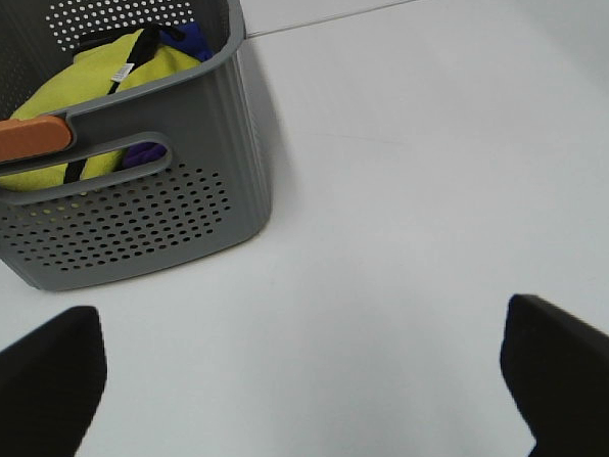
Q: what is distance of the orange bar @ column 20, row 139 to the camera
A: Depth: 10.7 inches.
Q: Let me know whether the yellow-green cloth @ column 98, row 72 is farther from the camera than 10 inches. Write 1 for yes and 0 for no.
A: 1
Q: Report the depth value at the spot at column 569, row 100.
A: Roughly 19.0 inches from the viewpoint.
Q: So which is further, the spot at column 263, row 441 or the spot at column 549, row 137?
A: The farther one is the spot at column 549, row 137.
